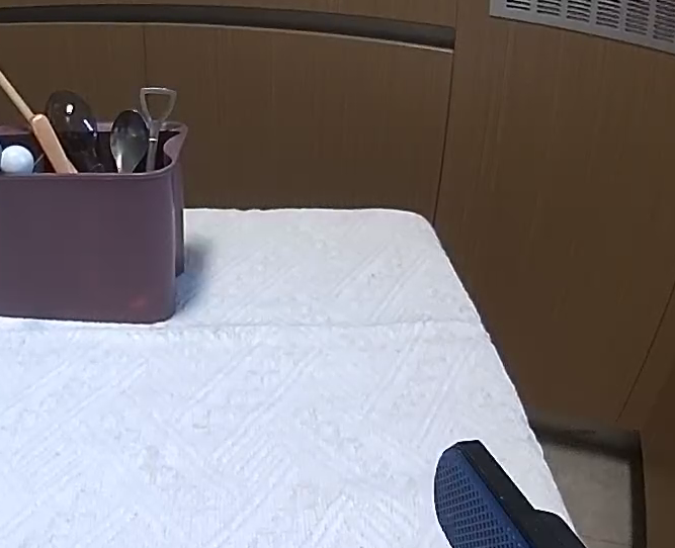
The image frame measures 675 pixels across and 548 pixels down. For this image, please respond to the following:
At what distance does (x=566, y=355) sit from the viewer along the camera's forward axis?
35.48 inches

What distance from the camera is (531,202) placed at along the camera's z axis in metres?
0.807

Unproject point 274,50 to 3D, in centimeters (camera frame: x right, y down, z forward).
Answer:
(-7.5, -30.1, 80.1)

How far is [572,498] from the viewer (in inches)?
36.86

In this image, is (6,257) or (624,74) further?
(624,74)

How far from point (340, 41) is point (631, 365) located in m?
0.631

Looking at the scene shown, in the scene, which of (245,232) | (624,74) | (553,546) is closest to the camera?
(553,546)

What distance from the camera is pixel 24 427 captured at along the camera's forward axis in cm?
29.3

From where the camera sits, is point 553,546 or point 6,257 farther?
point 6,257

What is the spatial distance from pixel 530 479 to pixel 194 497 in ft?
0.560

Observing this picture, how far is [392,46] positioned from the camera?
29.79 inches

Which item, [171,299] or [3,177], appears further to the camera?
[171,299]

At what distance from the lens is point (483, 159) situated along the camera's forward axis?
797 millimetres

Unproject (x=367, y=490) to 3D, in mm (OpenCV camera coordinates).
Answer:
(18, 104, 290)

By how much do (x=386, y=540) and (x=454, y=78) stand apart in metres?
0.622

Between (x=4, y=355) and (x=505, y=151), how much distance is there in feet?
2.127

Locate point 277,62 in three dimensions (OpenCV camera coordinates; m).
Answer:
(-0.073, -0.286, 0.808)

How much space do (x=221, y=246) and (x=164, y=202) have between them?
0.128 meters

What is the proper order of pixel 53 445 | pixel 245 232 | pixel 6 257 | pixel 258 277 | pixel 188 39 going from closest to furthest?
1. pixel 53 445
2. pixel 6 257
3. pixel 258 277
4. pixel 245 232
5. pixel 188 39

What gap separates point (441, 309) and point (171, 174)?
202 millimetres

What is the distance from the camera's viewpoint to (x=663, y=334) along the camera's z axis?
83.5 cm

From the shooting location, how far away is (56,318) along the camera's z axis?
375 mm

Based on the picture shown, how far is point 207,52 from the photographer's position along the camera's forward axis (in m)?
0.825
